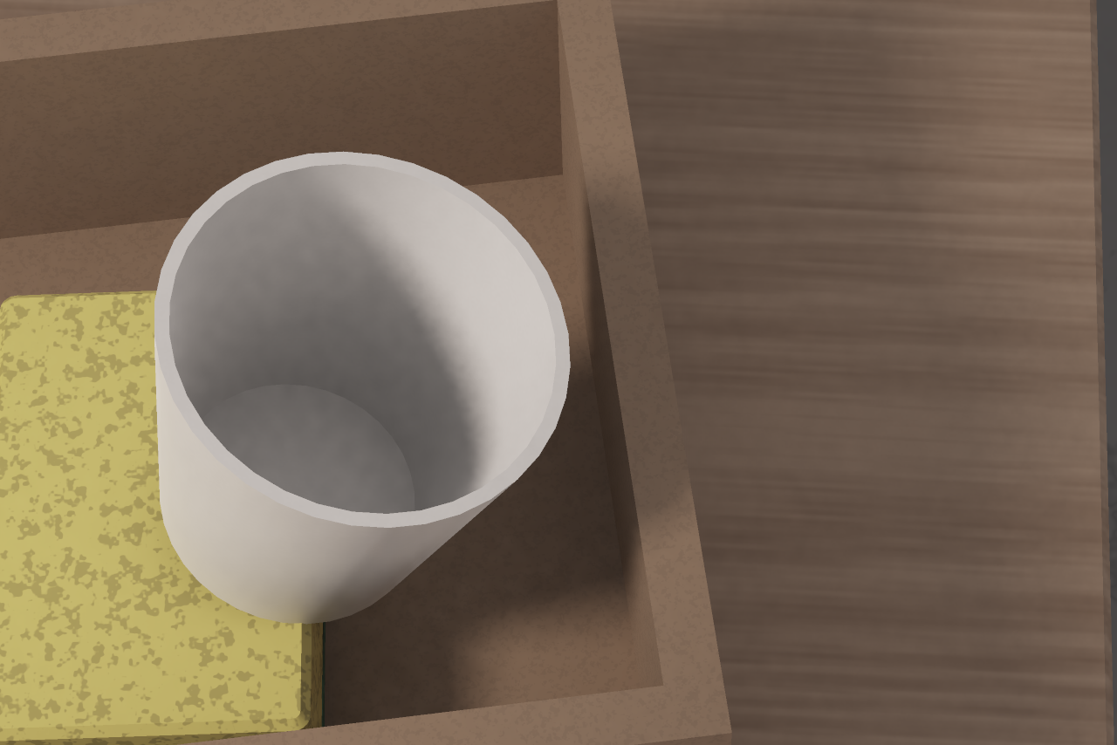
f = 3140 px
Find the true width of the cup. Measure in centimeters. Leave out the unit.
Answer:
8.3
